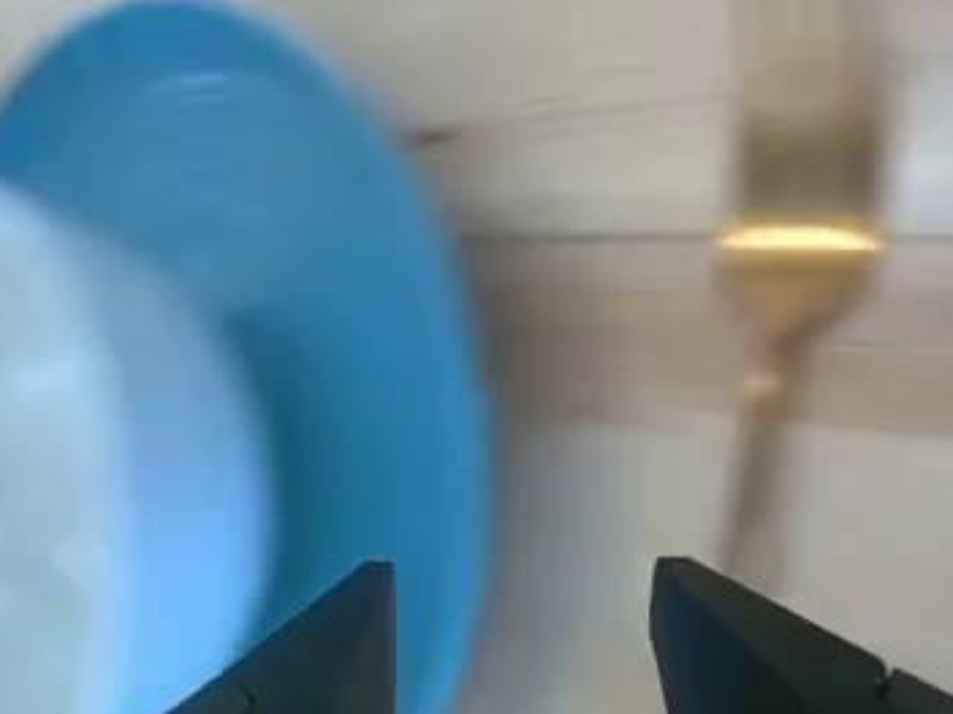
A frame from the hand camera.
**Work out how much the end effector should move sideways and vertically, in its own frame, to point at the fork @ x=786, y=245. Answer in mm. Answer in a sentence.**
In the gripper's own frame, pointing the fingers straight at the fork @ x=786, y=245 calls for a shift of 53 mm to the right and 32 mm up.

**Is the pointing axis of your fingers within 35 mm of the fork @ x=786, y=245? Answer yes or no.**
no

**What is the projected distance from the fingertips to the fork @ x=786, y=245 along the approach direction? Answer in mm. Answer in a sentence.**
The along-axis distance from the fingertips to the fork @ x=786, y=245 works out to 70 mm.

